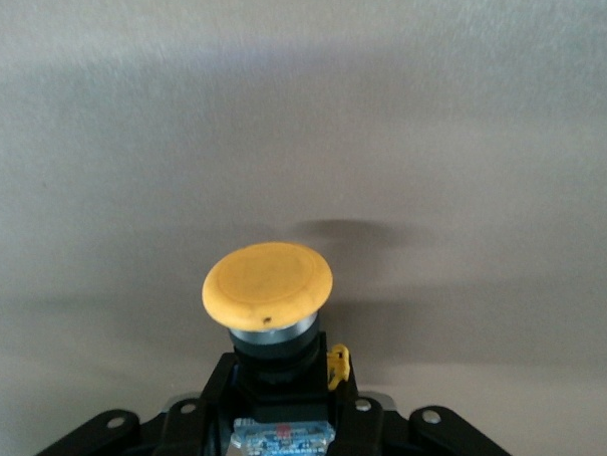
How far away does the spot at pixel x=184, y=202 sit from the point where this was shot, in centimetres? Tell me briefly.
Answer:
The spot at pixel x=184, y=202 is at a depth of 15.2 cm.
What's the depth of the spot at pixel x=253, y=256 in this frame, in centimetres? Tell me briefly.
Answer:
The distance from the camera to the spot at pixel x=253, y=256 is 12.9 cm.
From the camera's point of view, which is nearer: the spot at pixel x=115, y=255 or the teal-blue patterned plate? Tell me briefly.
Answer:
I can't find the teal-blue patterned plate in this picture.
